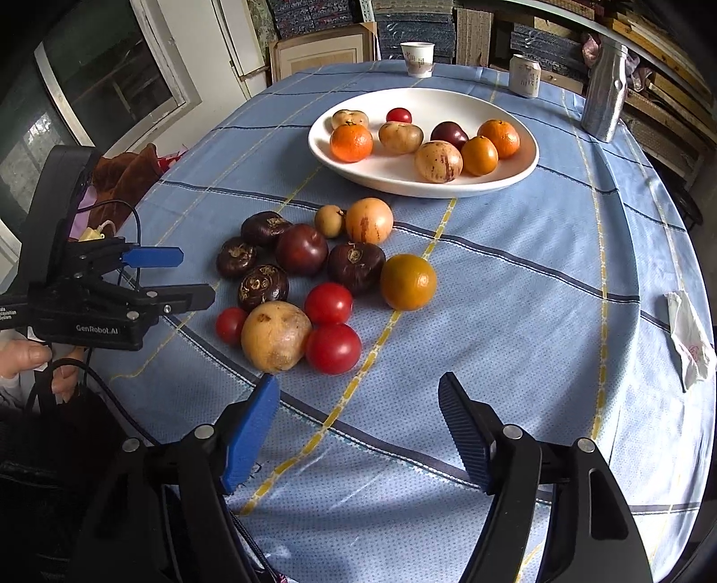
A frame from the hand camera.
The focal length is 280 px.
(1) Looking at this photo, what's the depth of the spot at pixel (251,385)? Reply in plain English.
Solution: 6.6 in from the camera.
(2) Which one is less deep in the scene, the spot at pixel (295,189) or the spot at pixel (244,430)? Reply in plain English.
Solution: The spot at pixel (244,430), it seems.
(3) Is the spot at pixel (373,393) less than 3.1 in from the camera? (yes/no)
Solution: No.
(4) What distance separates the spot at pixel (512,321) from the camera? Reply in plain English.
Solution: 6.7 in, roughly.
